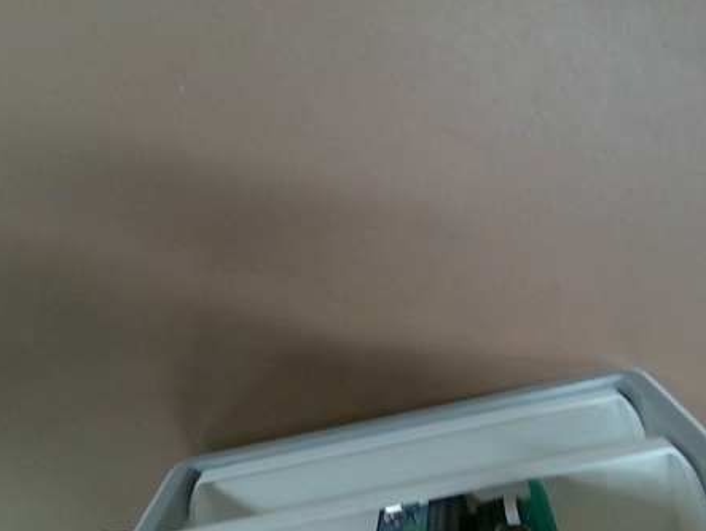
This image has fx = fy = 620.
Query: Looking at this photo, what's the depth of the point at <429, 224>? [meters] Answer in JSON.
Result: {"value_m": 0.335}
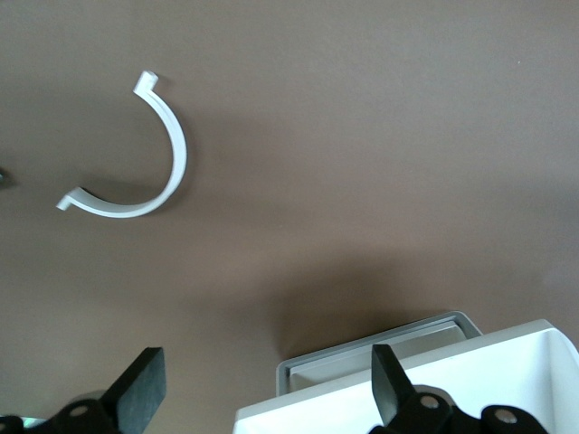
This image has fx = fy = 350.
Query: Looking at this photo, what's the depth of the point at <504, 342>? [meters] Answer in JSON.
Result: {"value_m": 0.271}
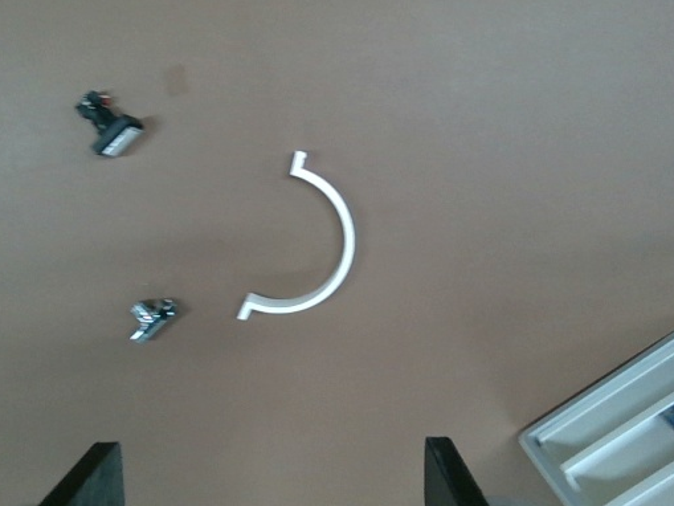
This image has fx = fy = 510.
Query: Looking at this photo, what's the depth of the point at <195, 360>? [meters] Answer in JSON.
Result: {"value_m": 0.591}
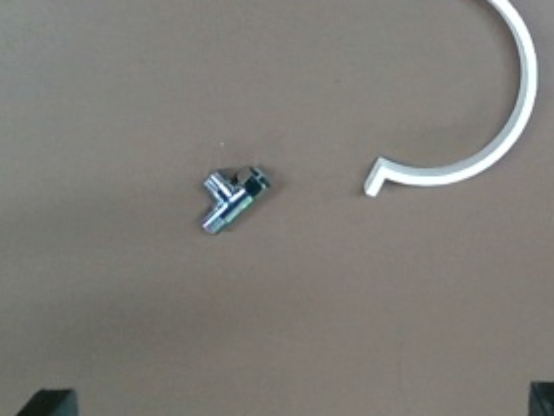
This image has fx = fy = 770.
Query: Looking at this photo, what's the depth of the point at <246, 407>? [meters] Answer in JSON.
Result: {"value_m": 0.641}
